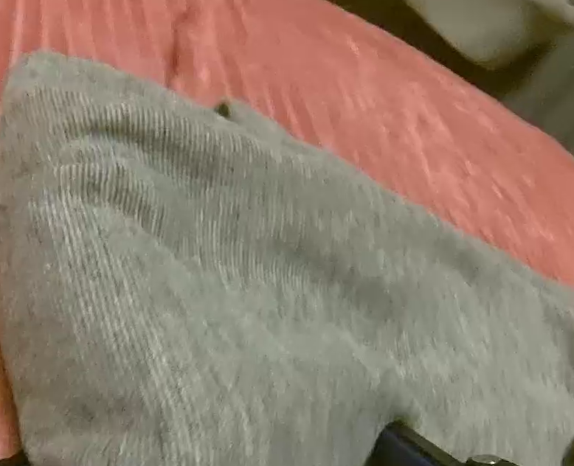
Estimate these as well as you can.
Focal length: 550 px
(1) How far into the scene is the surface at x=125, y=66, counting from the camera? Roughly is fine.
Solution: It's about 25 cm away.
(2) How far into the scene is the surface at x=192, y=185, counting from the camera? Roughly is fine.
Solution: It's about 15 cm away.
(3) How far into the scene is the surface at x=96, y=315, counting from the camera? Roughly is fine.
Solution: It's about 11 cm away.
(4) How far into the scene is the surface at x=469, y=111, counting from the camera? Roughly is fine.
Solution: It's about 53 cm away.
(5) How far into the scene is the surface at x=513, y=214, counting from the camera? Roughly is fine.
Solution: It's about 43 cm away.
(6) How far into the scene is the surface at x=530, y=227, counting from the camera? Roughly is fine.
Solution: It's about 43 cm away.
